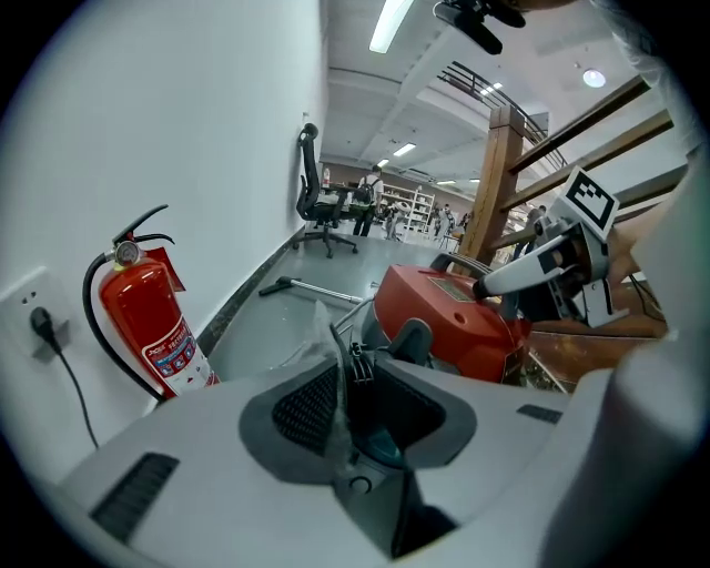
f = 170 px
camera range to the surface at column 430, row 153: 384.2 centimeters.
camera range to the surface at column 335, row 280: 112.3 centimeters.
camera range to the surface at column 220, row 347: 47.7 centimeters.
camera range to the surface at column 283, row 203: 119.2 centimeters.
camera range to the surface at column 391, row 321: 18.9 centimeters.
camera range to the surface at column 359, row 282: 115.9 centimeters.
